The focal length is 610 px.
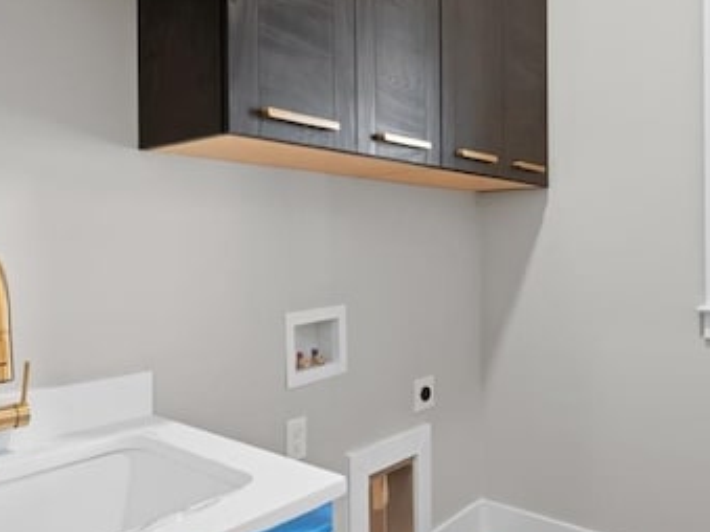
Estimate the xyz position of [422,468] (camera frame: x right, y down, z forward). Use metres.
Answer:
(0.25, 0.71, 2.20)

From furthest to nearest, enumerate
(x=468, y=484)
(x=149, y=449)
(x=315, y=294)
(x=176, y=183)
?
1. (x=468, y=484)
2. (x=315, y=294)
3. (x=176, y=183)
4. (x=149, y=449)

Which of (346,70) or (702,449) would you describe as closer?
(346,70)

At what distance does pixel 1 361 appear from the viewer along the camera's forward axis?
1.07 meters

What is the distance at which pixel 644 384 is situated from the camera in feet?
6.76

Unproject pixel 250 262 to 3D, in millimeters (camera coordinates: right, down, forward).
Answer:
(-268, -12, 1645)

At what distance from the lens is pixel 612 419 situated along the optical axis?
2.15m

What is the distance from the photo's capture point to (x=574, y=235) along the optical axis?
219 centimetres

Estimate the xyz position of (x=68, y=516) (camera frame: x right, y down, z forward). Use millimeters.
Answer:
(-517, 453, 1198)

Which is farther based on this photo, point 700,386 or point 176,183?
point 700,386

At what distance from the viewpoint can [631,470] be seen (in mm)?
2112

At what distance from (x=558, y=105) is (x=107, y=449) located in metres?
1.83

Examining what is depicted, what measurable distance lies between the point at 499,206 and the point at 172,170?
139 cm

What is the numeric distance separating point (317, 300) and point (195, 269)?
1.37 feet

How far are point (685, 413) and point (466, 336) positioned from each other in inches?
32.4

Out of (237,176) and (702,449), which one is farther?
(702,449)

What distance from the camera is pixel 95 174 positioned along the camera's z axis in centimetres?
134

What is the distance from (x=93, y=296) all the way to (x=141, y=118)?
40cm

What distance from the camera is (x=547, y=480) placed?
2325 millimetres

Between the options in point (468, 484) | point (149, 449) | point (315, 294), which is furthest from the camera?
point (468, 484)

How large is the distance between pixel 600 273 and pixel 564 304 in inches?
7.1

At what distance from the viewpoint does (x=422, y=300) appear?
220 cm

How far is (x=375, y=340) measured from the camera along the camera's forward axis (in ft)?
6.65
